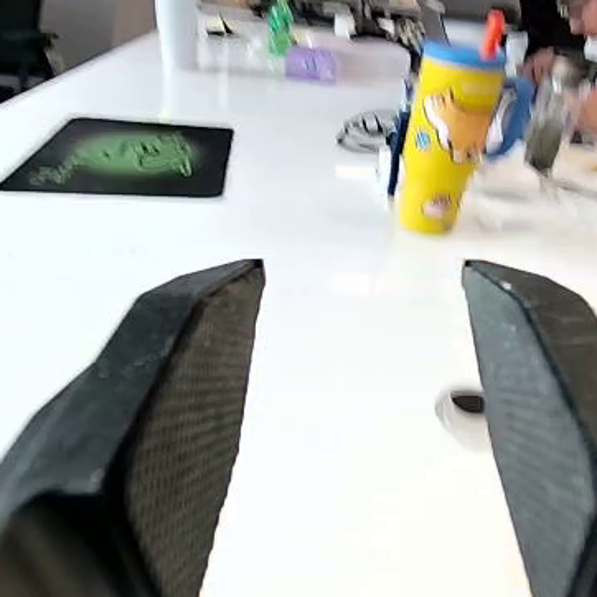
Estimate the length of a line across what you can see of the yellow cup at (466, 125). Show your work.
Physical size ≈ 19.1 cm
Edge pixels: (445, 231), (480, 57)
Size in pixels = √((480 - 445)² + (231 - 57)²) = 177 px
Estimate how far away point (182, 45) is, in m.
1.095
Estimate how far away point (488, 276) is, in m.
0.086
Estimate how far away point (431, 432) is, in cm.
33.9
